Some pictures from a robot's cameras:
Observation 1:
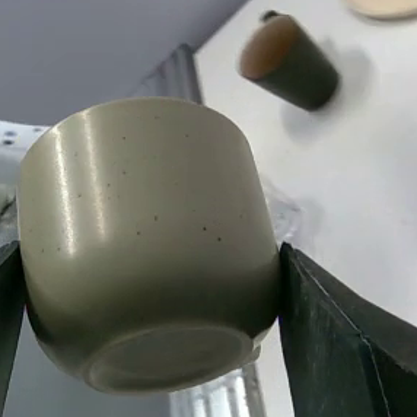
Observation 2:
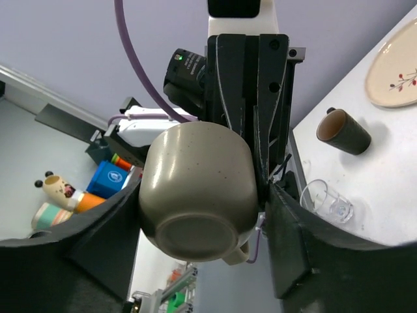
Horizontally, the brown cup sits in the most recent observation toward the right.
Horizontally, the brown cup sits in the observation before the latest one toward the right.
